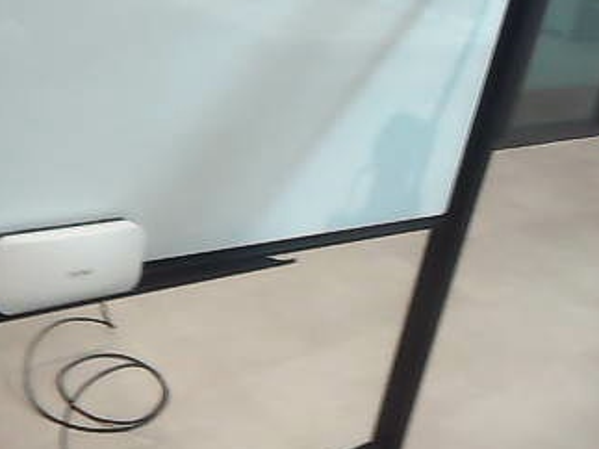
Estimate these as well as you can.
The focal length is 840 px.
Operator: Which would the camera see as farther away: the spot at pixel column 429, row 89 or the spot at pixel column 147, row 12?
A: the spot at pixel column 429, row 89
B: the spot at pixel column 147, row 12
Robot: A
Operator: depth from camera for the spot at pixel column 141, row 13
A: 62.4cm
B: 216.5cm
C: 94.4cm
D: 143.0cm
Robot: A
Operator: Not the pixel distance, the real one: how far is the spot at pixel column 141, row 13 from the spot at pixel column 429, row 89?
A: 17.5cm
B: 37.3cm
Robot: B
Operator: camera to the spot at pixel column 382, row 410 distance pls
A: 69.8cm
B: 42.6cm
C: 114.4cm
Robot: C
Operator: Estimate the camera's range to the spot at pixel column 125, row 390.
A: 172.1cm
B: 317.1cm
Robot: A
